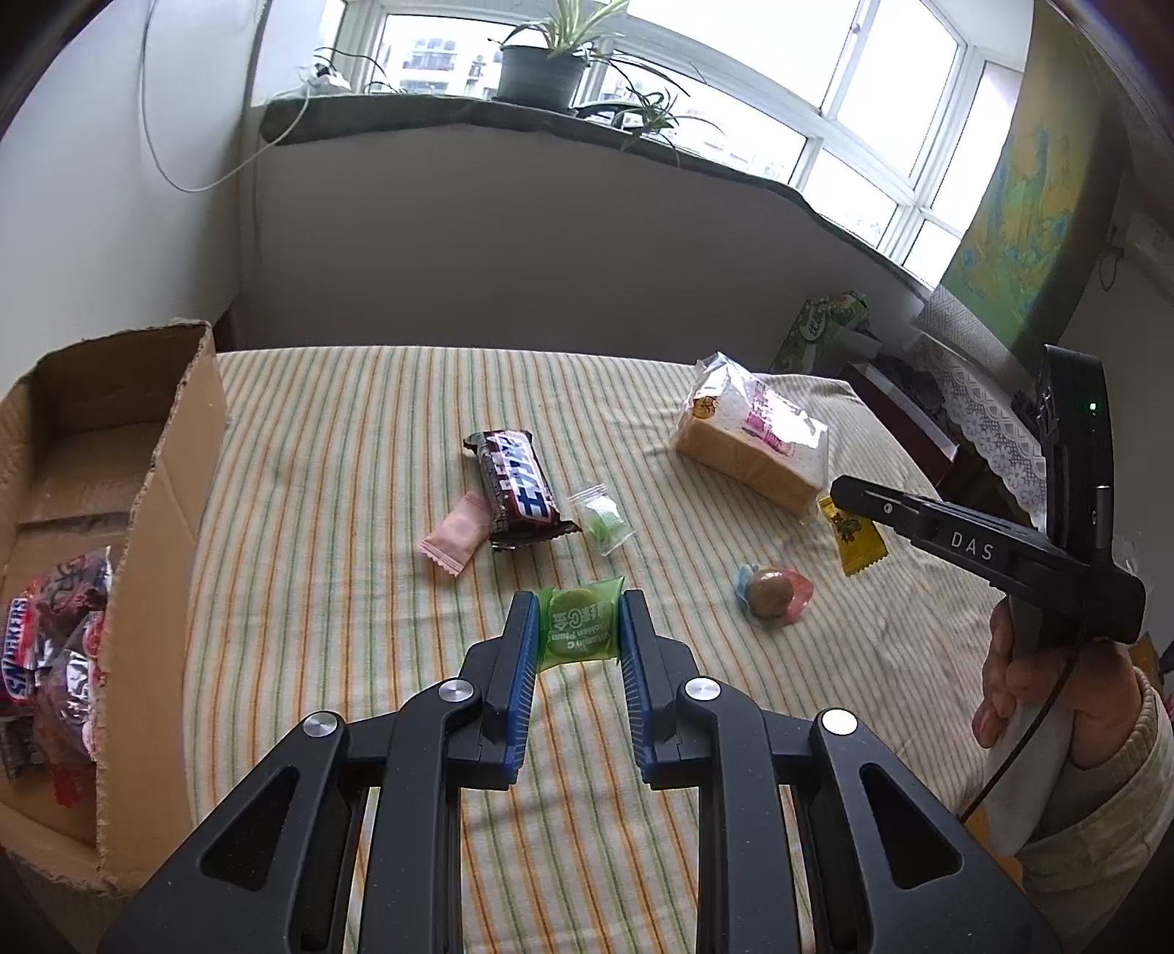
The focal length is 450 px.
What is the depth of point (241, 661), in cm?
12.9
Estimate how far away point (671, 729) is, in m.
0.07
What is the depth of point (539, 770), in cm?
13.8
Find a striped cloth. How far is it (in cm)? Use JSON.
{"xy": [367, 588], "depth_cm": 17.1}
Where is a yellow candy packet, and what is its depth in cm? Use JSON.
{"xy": [857, 544], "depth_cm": 20.3}
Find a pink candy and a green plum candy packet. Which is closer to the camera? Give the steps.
Pink candy: at (459, 533), depth ~ 19.8 cm
Green plum candy packet: at (578, 632), depth ~ 11.4 cm
Depths: 11.4 < 19.8
Closer: green plum candy packet
